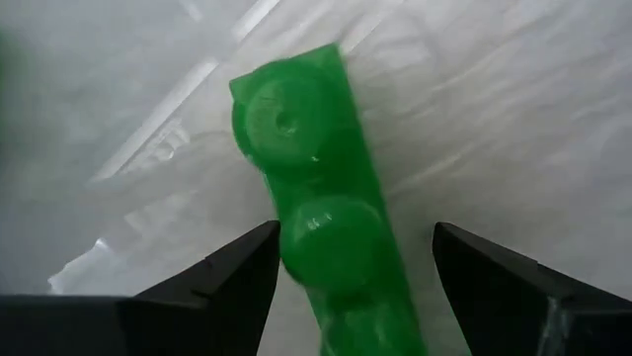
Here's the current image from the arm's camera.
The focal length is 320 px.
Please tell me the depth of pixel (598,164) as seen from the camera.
107 mm
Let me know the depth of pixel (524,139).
106 mm
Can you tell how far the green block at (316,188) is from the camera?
89 mm
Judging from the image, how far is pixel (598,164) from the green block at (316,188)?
97 mm
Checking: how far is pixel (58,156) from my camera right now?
113 mm
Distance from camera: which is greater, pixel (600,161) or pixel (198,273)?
pixel (600,161)
